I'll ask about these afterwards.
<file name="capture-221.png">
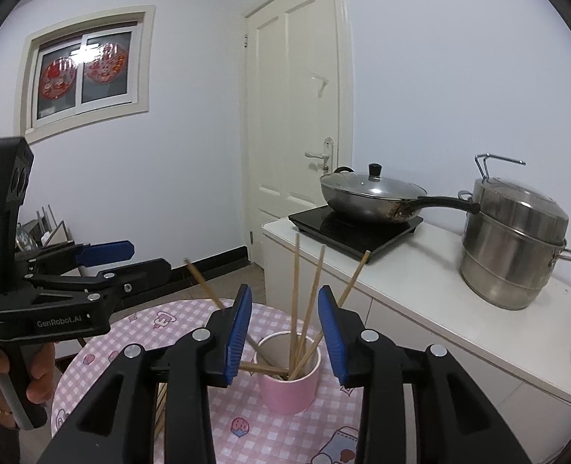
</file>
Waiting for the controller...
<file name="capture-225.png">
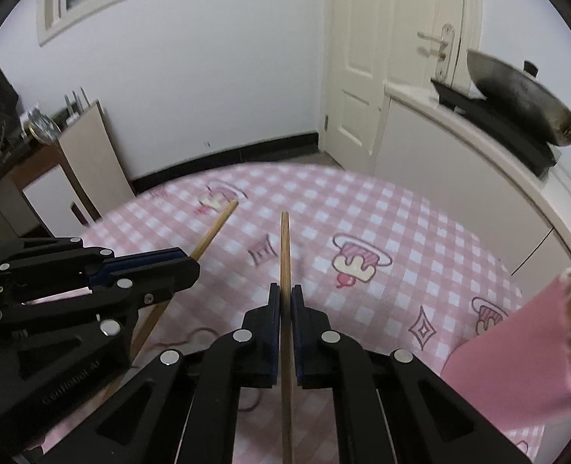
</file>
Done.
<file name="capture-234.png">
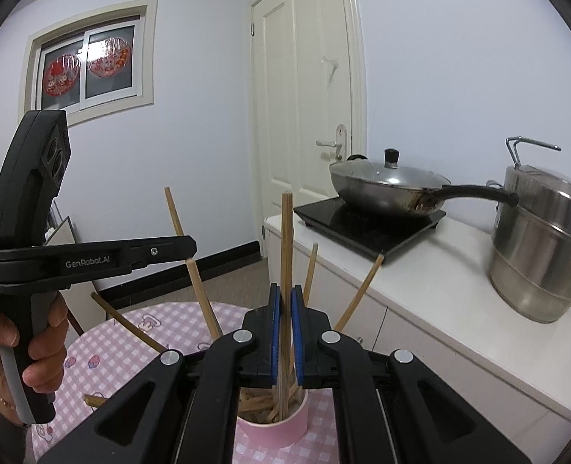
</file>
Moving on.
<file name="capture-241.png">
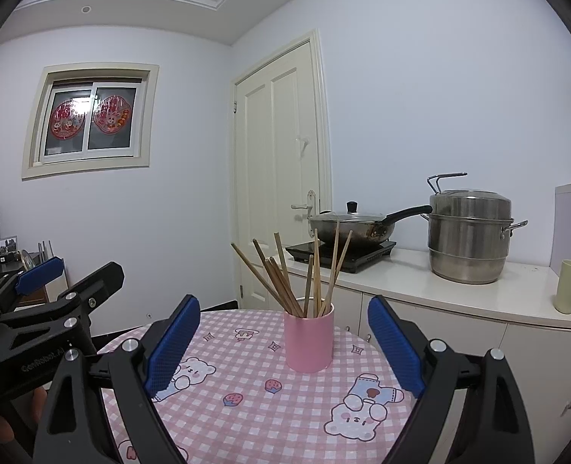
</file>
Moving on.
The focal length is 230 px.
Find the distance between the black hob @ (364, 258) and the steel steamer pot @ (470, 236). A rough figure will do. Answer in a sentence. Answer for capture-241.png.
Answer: Measured in 3D, the distance from the black hob @ (364, 258) to the steel steamer pot @ (470, 236) is 319 mm.
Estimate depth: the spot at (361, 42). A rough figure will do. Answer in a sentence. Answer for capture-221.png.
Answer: Looking through the camera, the spot at (361, 42) is about 709 mm away.
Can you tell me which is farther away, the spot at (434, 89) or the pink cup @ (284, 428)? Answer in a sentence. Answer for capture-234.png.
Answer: Measured from the camera, the farther of the spot at (434, 89) and the pink cup @ (284, 428) is the spot at (434, 89).
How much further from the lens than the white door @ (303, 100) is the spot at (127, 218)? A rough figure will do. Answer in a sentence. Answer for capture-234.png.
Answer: Along the viewing axis, the spot at (127, 218) lies beyond the white door @ (303, 100) by 254 mm.
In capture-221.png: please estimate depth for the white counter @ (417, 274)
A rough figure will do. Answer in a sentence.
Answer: The white counter @ (417, 274) is at a depth of 468 mm.
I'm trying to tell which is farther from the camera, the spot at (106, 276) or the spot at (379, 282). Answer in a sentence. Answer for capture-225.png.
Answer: Depth comparison of the spot at (106, 276) and the spot at (379, 282): the farther is the spot at (379, 282).
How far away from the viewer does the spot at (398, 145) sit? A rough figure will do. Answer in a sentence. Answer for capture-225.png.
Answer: The estimated depth of the spot at (398, 145) from the camera is 413 mm.
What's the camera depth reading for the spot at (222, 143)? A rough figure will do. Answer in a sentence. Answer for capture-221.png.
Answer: The distance between the camera and the spot at (222, 143) comes out to 1583 mm.
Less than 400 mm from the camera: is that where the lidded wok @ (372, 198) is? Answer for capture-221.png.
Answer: no
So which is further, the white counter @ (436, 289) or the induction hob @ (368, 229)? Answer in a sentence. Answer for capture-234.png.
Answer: Depth comparison of the white counter @ (436, 289) and the induction hob @ (368, 229): the farther is the induction hob.
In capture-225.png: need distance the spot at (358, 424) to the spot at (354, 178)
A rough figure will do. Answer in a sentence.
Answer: The 3D distance between the spot at (358, 424) and the spot at (354, 178) comes to 254 mm.
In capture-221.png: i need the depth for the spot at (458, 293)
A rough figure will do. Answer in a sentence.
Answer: The distance from the camera to the spot at (458, 293) is 390 mm.
